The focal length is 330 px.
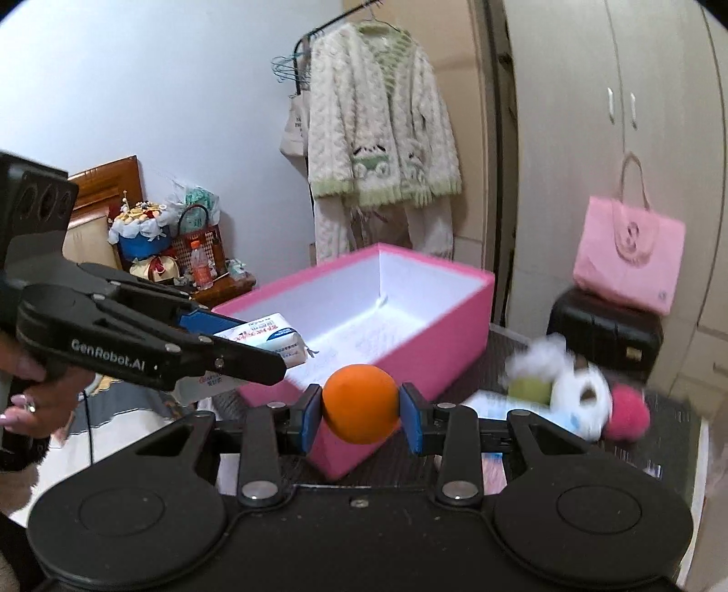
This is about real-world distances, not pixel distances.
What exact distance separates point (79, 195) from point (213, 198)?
0.585m

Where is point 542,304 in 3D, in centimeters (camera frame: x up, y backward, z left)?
(4.5, -105.1, -63.0)

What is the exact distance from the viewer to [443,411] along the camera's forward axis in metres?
0.102

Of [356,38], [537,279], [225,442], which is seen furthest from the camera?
[537,279]

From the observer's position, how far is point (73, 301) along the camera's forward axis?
116mm

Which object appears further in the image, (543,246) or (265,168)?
(265,168)

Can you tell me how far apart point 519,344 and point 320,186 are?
0.731m

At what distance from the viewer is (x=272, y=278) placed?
5.335 ft

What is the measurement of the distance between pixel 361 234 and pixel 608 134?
47.08 inches

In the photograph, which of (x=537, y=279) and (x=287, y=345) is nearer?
(x=287, y=345)

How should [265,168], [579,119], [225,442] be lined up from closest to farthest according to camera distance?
1. [225,442]
2. [579,119]
3. [265,168]

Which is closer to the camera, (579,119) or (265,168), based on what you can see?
(579,119)

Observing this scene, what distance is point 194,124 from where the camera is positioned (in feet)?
3.722

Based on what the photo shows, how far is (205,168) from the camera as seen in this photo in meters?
1.246

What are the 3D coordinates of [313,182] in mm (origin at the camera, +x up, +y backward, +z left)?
(401, -952, 135)

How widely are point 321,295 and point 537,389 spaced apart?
31.0cm

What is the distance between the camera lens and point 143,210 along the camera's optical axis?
1.005 m

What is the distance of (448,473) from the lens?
0.210 ft

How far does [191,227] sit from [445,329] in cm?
120.3

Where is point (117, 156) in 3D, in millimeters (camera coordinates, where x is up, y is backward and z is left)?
(645, -992, 964)

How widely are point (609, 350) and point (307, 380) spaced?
79.2cm

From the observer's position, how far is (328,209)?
1.041 metres

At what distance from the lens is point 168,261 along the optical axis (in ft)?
3.661
